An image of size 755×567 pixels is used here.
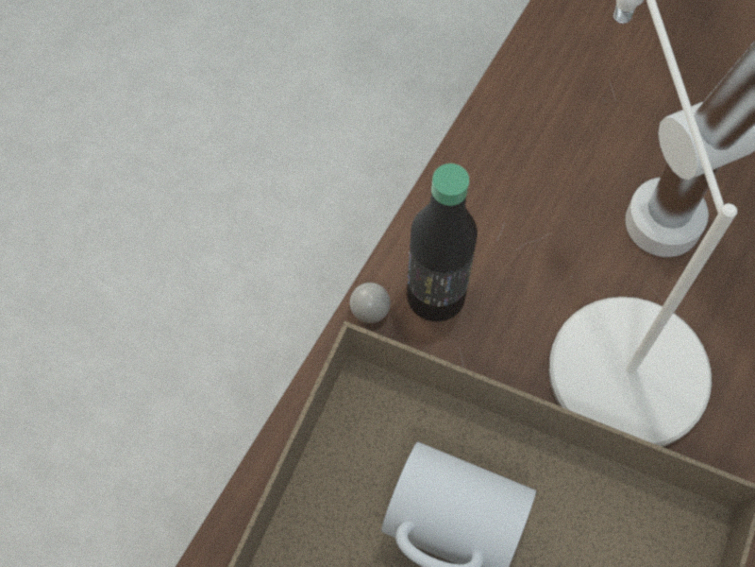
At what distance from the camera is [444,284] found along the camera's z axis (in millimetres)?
1013

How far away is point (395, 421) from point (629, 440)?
0.720ft

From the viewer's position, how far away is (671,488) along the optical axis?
3.350 feet

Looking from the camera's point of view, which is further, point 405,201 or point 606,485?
point 405,201

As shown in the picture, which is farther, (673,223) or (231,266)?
(231,266)

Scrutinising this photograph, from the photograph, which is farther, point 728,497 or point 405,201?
point 405,201

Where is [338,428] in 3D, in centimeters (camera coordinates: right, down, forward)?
(-3.7, 13.8, 104.4)

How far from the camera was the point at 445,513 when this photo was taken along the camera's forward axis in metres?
0.928

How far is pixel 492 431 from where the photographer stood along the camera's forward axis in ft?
3.423

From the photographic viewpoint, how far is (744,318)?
1096 mm

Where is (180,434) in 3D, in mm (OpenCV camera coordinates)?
(-351, 268, 1946)

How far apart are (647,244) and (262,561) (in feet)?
1.617

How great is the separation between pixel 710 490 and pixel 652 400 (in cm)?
10.0

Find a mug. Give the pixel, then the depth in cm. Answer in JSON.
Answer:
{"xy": [456, 511], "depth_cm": 92.7}

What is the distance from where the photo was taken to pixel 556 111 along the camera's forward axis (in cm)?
119.9

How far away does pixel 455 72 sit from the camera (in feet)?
7.461

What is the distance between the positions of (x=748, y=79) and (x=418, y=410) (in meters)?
0.426

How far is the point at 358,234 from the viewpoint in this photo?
2.114 m
